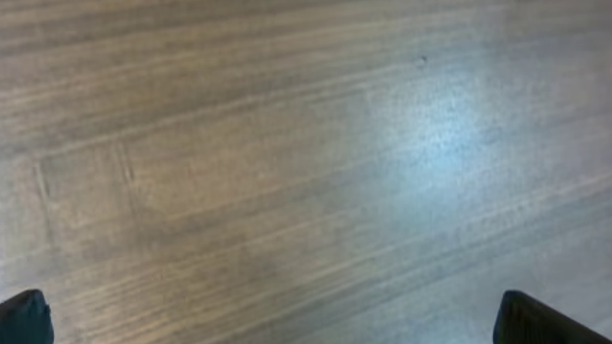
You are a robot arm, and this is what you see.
Operator: Camera-to-spot at pixel (519, 130) range, in cm?
Robot: 30.8 cm.
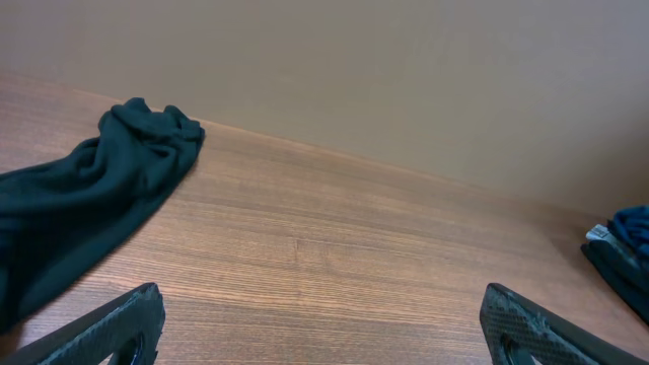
Operator: Camera-to-spot at pixel (369, 92) range, in cm?
Robot: 58.9 cm.
